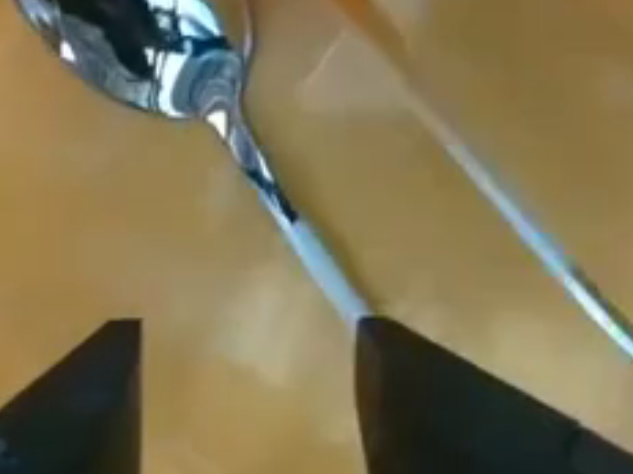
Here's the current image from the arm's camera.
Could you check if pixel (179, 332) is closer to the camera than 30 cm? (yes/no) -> Yes.
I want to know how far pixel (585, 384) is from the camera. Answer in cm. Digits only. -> 15.8
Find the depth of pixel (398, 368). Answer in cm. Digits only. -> 9.3
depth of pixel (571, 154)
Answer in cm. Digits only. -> 15.1
